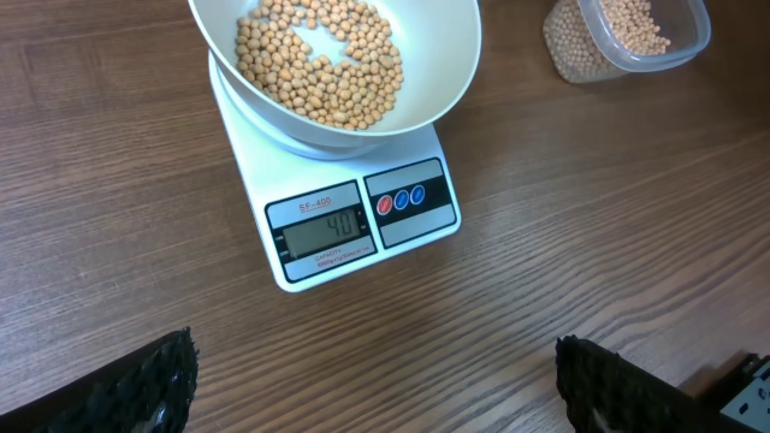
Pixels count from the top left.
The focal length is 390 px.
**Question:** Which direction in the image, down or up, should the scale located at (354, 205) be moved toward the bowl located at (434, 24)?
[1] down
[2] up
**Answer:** 2

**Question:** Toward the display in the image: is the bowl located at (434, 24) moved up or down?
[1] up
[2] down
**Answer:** 2

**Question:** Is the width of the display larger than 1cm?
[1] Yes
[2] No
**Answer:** 1

